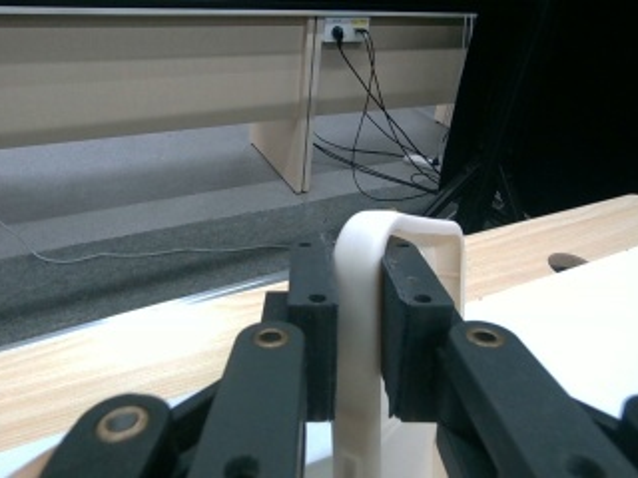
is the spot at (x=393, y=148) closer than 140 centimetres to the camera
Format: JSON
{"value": false}
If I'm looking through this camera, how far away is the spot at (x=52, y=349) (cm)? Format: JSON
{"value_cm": 32.2}
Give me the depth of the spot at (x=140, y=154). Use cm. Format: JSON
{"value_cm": 201.8}
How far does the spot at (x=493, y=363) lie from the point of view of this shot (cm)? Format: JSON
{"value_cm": 6.2}
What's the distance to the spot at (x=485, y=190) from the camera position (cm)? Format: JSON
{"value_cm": 145.6}
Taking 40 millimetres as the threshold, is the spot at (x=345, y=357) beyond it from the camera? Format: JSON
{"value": true}
